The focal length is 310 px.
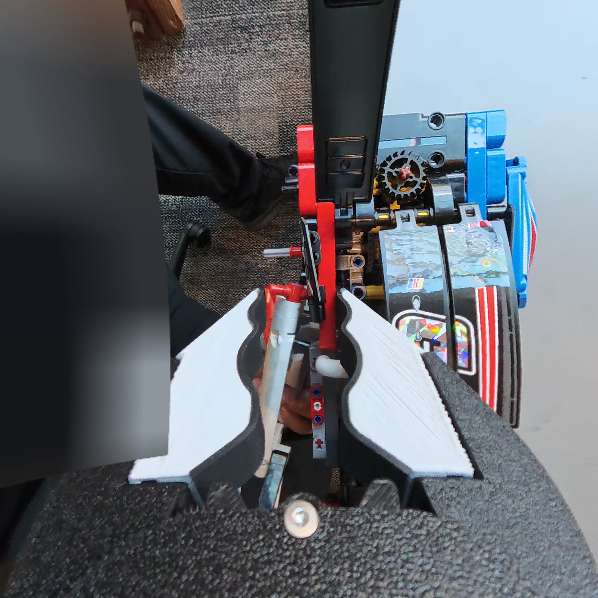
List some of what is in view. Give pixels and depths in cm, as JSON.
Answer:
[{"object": "red beam", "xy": [325, 274], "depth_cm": 13.6}, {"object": "silver panel", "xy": [278, 353], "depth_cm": 13.5}, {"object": "lego car model", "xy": [452, 274], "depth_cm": 12.2}, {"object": "long black panel", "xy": [349, 77], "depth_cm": 10.2}, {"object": "black gear", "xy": [401, 173], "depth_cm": 13.8}, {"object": "white table", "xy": [570, 77], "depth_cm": 17.9}]

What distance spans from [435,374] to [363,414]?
0.03 metres

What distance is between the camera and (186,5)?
0.88 meters

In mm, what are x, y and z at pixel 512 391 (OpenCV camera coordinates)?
(84, 37, 116)

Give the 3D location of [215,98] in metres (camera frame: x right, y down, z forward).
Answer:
(-0.226, -0.539, 0.884)

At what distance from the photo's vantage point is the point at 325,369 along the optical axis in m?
0.13

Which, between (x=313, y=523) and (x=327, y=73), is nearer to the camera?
(x=313, y=523)

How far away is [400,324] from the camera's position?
120 millimetres

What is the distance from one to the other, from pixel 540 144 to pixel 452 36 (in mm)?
79

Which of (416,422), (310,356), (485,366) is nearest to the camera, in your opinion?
(416,422)

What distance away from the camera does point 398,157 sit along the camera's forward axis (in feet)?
0.45

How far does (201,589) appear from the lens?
4.1 cm

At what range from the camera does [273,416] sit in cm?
13.2

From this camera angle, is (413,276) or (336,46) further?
(413,276)

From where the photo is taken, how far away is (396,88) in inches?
7.32

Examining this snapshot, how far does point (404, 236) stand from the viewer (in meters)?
0.13

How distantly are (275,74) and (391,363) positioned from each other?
3.265 ft

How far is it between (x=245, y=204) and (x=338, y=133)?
0.68 meters
